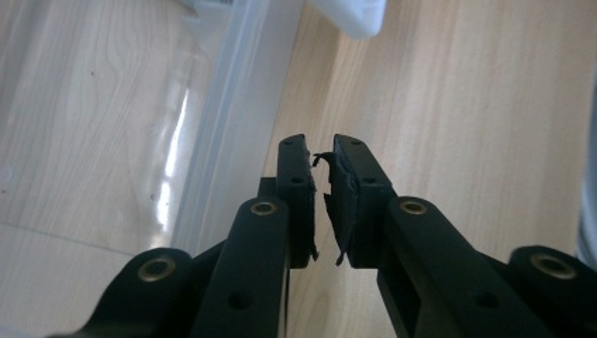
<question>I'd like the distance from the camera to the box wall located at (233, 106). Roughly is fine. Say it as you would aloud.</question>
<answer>eighteen centimetres</answer>
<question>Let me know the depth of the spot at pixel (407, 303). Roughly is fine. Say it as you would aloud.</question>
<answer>seven centimetres</answer>
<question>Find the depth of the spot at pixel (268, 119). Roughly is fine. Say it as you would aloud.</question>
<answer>eighteen centimetres</answer>
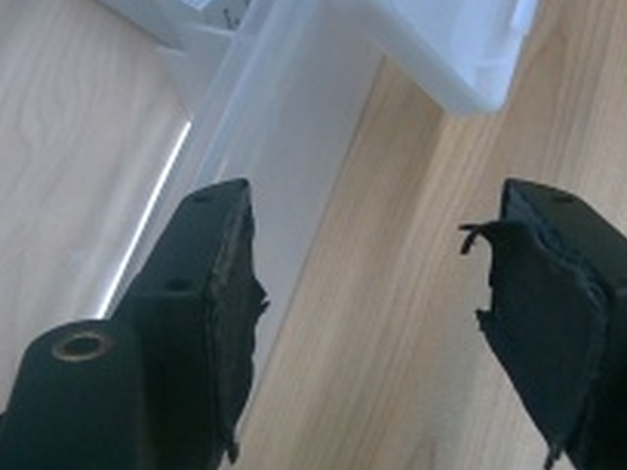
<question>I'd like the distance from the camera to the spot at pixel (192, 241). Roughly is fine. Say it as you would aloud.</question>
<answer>nine centimetres</answer>
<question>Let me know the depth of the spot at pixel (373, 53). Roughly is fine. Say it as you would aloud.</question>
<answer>twenty-three centimetres</answer>
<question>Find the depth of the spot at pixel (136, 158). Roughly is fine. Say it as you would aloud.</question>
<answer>twenty-two centimetres</answer>
